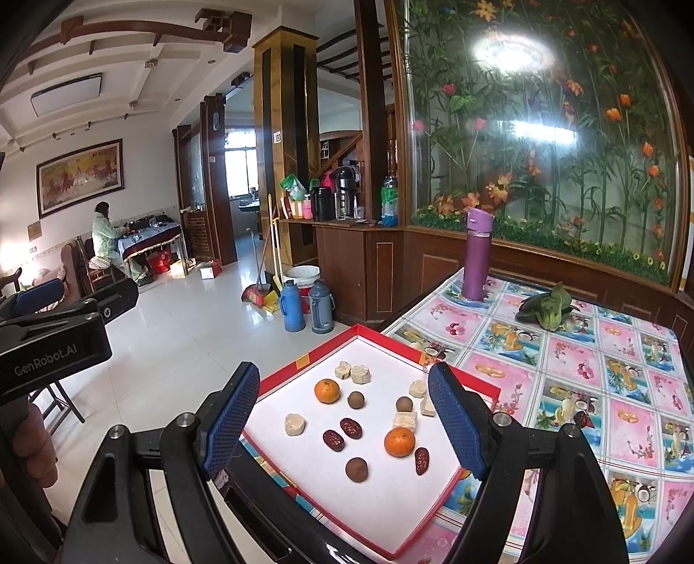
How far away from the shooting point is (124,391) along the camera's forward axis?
118.6 cm

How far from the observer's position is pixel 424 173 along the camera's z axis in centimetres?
142.6

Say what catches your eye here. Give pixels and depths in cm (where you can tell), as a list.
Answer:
- purple bottle (477, 256): 56.9 cm
- counter (607, 373)
- red tray (473, 383): 32.8 cm

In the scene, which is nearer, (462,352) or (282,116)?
(462,352)

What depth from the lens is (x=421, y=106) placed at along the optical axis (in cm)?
125.5

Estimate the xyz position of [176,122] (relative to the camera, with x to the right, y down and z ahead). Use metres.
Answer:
(-2.878, -2.949, 3.221)

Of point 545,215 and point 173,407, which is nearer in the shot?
point 545,215

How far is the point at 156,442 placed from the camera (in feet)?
0.205

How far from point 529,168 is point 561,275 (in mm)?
568

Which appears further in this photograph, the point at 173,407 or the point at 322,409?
the point at 173,407

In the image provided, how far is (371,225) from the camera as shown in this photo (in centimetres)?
159.7

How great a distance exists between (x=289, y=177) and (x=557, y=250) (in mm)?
1852

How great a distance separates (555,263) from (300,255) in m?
1.905

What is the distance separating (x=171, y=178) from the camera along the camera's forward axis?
147.81 inches

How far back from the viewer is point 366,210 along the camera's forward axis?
5.534 ft

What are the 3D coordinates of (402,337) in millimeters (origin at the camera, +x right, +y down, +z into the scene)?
(105, 80, 468)

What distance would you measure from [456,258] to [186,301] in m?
2.500

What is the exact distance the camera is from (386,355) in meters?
0.418
